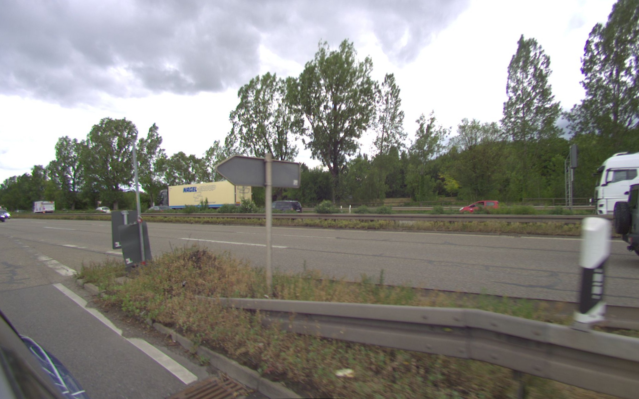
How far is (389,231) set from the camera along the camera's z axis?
16014mm

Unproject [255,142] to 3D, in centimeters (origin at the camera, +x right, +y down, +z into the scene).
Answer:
(-903, -833, 5047)

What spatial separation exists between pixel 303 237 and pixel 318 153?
31.1m

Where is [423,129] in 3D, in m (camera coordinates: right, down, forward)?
(14.21, -8.72, 43.21)

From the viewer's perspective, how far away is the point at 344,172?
157 feet

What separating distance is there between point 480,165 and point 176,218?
3403 cm

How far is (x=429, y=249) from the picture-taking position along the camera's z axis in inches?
396

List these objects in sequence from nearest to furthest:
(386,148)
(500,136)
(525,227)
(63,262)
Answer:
(63,262)
(525,227)
(500,136)
(386,148)

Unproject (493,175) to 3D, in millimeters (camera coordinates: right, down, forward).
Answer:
(20181, -2494, 37522)

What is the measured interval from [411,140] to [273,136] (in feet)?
68.8

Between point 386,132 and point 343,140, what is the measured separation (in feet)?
28.3

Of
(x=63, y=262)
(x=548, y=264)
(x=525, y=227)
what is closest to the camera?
(x=548, y=264)

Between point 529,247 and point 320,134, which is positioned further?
point 320,134

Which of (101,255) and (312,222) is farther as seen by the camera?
(312,222)

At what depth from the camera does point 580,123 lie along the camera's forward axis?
104 ft

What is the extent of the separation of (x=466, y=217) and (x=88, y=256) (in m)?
14.1

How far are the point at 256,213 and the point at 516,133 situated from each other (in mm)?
28438

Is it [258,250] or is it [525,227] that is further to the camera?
[525,227]

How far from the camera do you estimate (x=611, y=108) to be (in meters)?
29.7

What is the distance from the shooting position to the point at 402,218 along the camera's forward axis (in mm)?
16221

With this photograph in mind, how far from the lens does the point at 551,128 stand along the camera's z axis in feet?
109

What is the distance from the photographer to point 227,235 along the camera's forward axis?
1616cm

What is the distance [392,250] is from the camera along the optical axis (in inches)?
388
